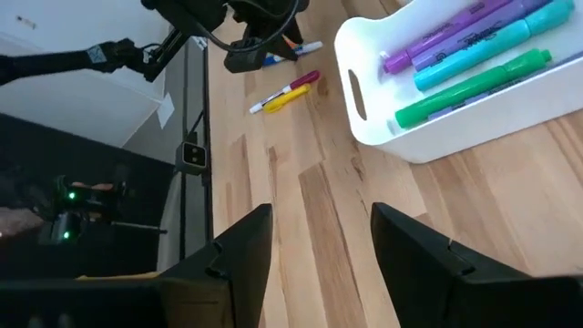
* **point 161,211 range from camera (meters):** 2.23
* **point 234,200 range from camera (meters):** 0.45
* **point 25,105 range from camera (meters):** 2.48
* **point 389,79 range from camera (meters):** 0.32
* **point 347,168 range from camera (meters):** 0.33
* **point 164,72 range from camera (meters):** 3.14
